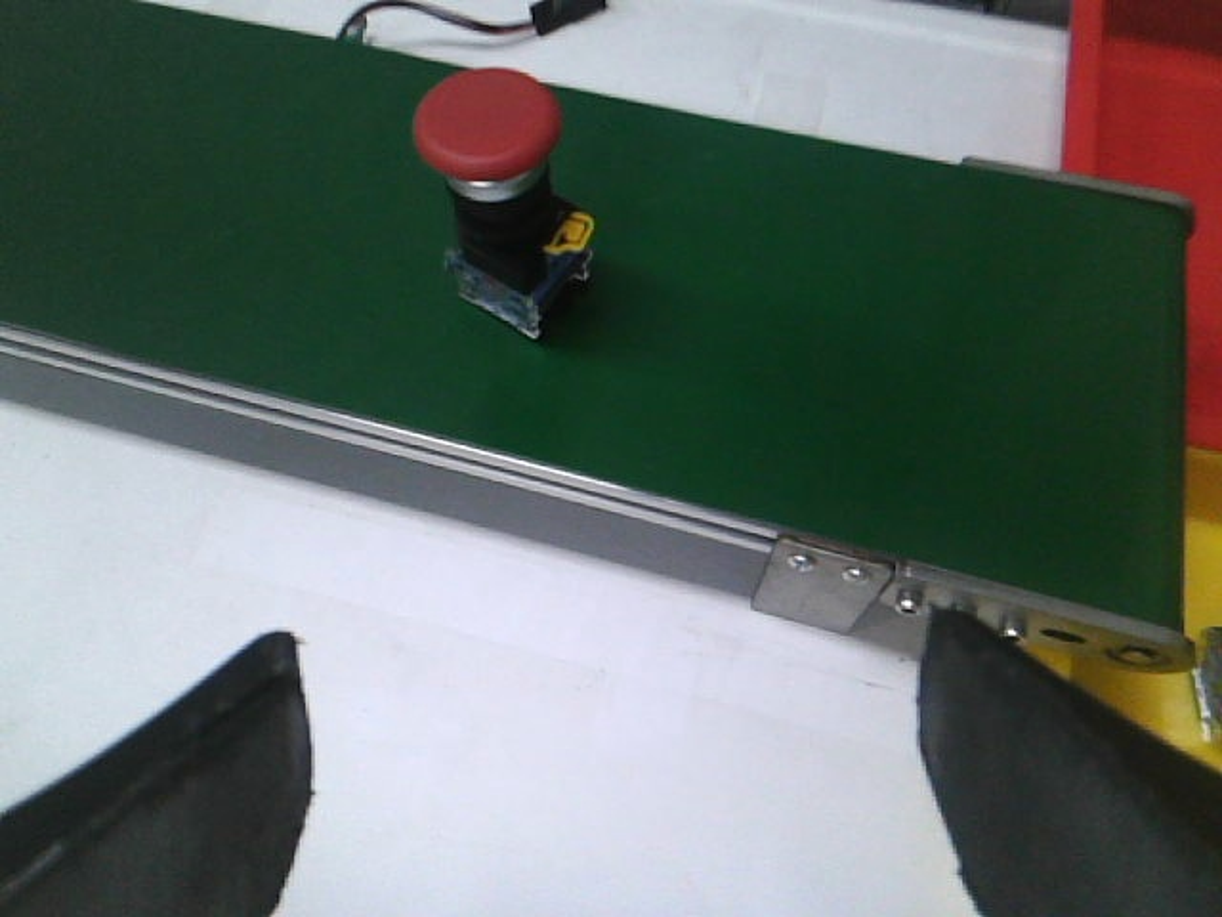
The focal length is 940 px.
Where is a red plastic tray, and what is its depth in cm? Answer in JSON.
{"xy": [1142, 106], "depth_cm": 42.9}
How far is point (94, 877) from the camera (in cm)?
7.0
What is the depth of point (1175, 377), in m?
0.29
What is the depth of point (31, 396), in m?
0.37
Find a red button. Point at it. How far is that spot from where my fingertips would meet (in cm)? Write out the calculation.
Where the fingertips would meet: pixel (629, 694), depth ~ 11.7 cm
Red button: pixel (485, 125), depth ~ 23.0 cm
Forward = object depth - fingertip depth = 23.0 - 11.7 = 11.3 cm
Right of the fingertips ~ -3.2 cm
Down from the fingertips ~ -10.8 cm
Distance = sqrt(forward**2 + right**2 + down**2) = sqrt(11.3**2 + (-3.2)**2 + (-10.8)**2) = 16.0 cm
